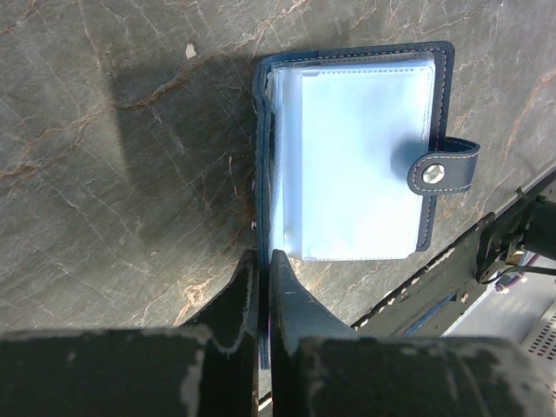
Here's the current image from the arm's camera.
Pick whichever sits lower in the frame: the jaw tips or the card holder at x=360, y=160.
The jaw tips

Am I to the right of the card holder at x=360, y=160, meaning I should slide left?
Nope

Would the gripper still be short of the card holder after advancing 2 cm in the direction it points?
Yep

